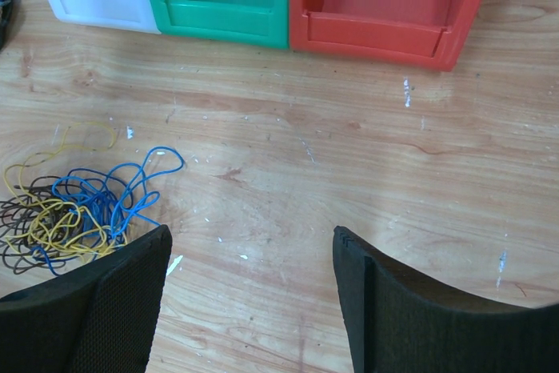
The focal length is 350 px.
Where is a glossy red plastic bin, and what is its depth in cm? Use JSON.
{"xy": [402, 31], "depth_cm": 23.2}
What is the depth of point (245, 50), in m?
0.310
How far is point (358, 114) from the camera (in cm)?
27.7
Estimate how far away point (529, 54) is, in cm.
24.8
